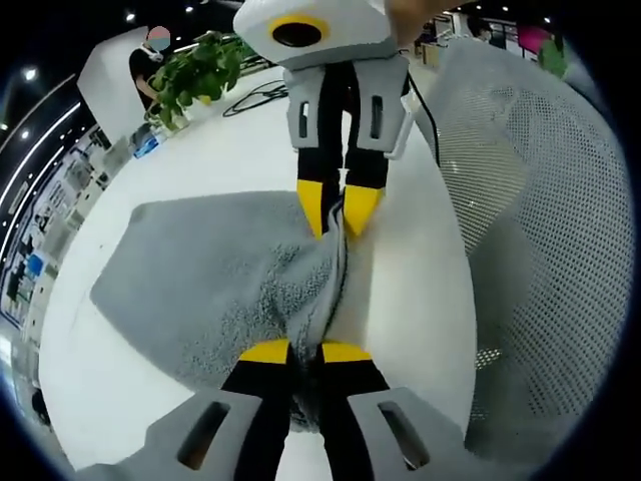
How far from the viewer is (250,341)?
0.382ft

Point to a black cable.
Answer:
[263,97]

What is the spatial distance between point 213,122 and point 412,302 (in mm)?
637

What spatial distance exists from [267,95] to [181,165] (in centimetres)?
32.1

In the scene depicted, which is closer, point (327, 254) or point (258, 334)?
point (258, 334)

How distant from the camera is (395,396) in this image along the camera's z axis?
0.053 m

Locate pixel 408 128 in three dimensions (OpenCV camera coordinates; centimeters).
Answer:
(5.4, -6.6, 10.1)

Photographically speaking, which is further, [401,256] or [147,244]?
[147,244]

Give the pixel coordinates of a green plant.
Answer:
(196,69)

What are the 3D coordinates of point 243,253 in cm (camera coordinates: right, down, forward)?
(-5.5, 0.7, 16.0)

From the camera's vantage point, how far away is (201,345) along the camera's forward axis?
116 millimetres

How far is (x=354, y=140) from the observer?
0.380 feet

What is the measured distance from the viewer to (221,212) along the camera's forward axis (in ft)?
0.641

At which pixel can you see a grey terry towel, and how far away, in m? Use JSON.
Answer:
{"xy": [211, 280], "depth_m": 0.150}

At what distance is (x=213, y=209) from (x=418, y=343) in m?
0.214

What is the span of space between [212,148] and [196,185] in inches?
4.94

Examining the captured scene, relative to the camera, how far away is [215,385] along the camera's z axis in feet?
0.322

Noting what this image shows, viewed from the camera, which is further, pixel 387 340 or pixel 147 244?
pixel 147 244

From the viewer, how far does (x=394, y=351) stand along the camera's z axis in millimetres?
111

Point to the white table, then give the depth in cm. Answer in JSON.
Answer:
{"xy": [200, 149], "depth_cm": 37.2}

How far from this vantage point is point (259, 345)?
0.096 meters
